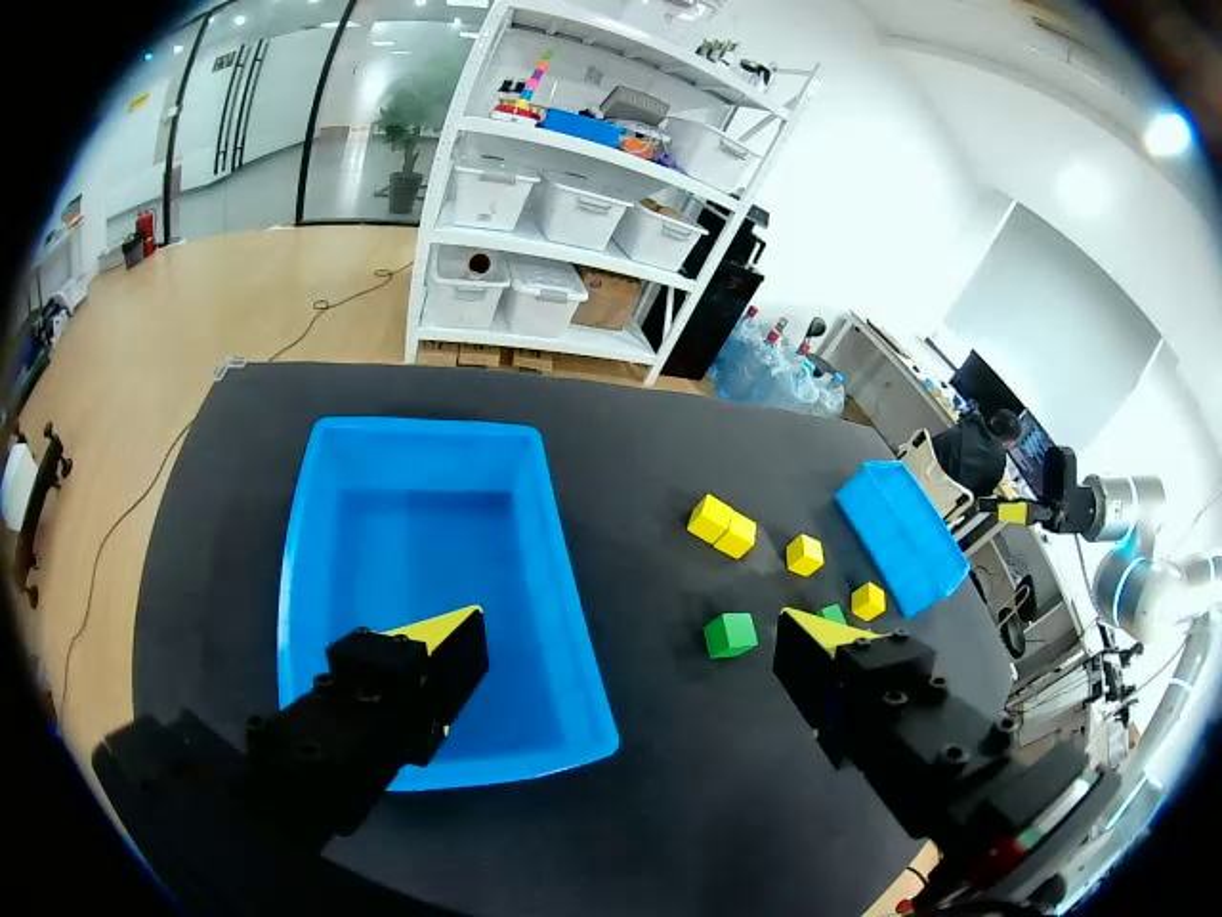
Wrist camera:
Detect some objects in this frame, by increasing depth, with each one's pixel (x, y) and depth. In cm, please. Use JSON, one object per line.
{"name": "large blue tray", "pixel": [394, 522], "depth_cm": 26.6}
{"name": "green cube", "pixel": [730, 635], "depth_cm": 28.8}
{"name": "yellow cube", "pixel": [711, 518], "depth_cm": 36.9}
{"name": "yellow cube", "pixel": [737, 539], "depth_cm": 37.0}
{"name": "yellow cube", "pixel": [869, 600], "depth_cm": 38.0}
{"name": "yellow cube", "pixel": [804, 554], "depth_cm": 38.8}
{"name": "small blue bin", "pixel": [902, 530], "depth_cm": 44.2}
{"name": "white plastic storage bin", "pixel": [489, 191], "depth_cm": 102.7}
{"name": "white plastic storage bin", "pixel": [705, 153], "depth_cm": 109.0}
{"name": "white plastic storage bin", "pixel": [575, 211], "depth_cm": 117.3}
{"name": "white plastic storage bin", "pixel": [457, 298], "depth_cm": 126.6}
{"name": "white plastic storage bin", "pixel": [665, 239], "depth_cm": 134.8}
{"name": "white plastic storage bin", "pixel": [543, 298], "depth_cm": 139.4}
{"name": "clear plastic water bottle", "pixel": [749, 331], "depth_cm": 198.0}

